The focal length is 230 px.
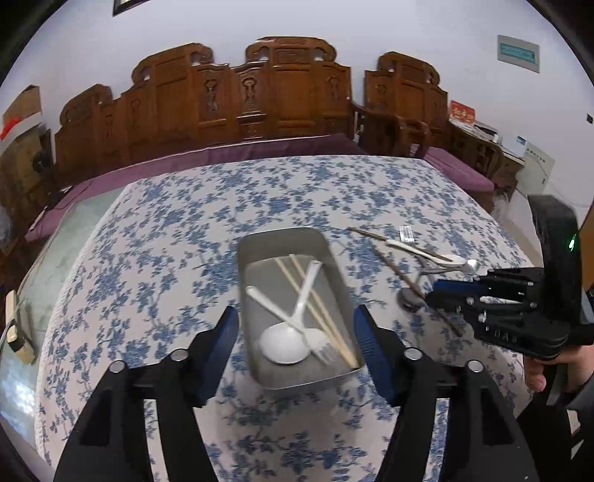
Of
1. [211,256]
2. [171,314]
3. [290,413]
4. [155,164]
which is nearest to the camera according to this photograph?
[290,413]

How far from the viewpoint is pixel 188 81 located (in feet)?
2.979

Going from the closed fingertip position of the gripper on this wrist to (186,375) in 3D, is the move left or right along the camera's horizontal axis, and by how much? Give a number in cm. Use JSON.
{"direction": "left", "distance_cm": 4.2}

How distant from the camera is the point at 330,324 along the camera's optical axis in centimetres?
27.2

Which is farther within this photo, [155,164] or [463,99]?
[463,99]

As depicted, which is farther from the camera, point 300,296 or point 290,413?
point 300,296

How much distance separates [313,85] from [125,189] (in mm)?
1115

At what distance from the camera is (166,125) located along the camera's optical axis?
1005 mm

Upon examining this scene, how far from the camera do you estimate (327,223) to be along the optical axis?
424 mm

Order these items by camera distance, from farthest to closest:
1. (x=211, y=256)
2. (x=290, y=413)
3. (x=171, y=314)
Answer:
1. (x=211, y=256)
2. (x=171, y=314)
3. (x=290, y=413)

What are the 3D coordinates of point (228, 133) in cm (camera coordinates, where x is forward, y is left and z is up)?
(111.2, 38.3, 66.4)

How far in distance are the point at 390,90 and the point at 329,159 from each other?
1.010 meters

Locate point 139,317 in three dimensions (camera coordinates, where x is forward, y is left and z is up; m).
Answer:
(0.265, 0.228, -0.095)

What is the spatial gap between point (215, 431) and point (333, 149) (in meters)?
1.143

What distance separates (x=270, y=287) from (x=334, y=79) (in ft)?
4.327

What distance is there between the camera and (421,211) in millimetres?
468

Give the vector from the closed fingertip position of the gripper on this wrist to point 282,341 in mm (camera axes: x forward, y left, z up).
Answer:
(106, 15, -63)

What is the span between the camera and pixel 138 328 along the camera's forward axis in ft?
0.828

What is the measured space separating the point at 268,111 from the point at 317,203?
94.8cm

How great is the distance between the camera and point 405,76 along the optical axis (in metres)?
1.039

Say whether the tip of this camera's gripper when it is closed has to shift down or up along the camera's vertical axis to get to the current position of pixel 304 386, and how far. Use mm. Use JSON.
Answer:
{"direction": "down", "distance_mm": 84}

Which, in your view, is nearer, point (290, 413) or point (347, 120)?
point (290, 413)

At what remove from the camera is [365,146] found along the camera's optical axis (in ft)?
3.416

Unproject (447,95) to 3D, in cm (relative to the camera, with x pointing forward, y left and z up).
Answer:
(111.2, -111.7, 116.3)

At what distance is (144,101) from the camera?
35.09 inches

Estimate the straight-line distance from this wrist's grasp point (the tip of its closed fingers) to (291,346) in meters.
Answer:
0.121

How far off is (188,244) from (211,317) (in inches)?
6.37
